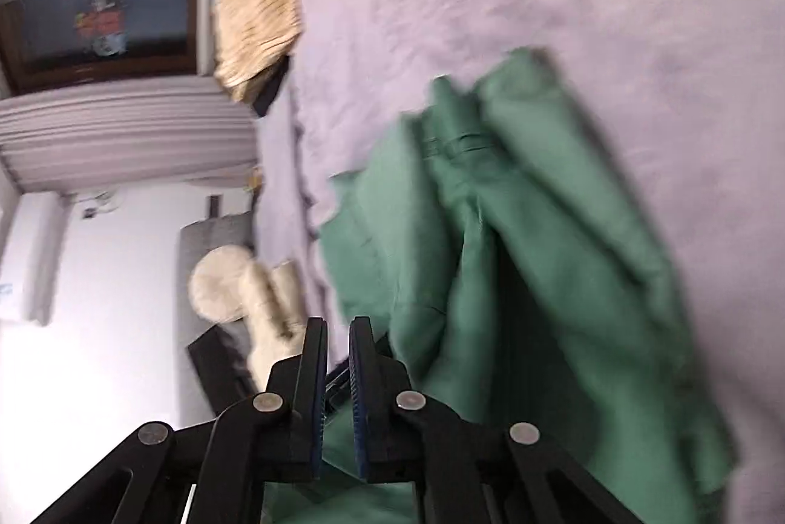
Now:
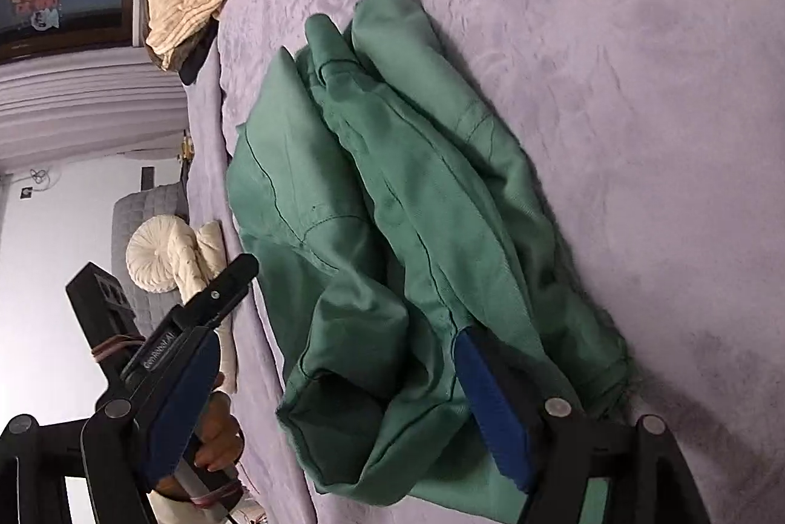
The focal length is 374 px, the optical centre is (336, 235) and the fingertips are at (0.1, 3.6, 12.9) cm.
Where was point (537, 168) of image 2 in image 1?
[686, 279]
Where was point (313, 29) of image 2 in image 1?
[442, 95]
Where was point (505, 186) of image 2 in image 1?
[652, 296]
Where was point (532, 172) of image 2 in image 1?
[680, 283]
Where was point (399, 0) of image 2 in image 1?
[538, 73]
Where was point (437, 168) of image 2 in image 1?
[591, 275]
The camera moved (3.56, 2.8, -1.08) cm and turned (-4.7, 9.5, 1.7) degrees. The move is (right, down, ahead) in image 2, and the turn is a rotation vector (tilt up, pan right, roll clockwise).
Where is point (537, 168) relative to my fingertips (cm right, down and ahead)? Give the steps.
Match in image 1: (686, 279)
Lens distortion: too large to triangulate
Depth by eye ~ 11.7 cm
Right of the camera ~ 7.1 cm
Down from the camera ~ -2.4 cm
Offset = (right, down, depth) - fingertips = (7.1, -2.4, 11.7) - (0.1, 3.6, 12.9) = (7.0, -6.0, -1.2) cm
Would the fingertips close on that exact spot? no
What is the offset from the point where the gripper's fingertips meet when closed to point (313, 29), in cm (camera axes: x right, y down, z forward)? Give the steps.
Match in image 1: (442, 95)
Lens distortion: too large to triangulate
Depth by eye ~ 18.8 cm
Right of the camera ~ -1.3 cm
Down from the camera ~ -11.6 cm
Offset = (right, down, depth) - fingertips = (-1.3, -11.6, 18.8) - (0.1, 3.6, 12.9) = (-1.4, -15.2, 5.9) cm
Would the fingertips close on that exact spot? no
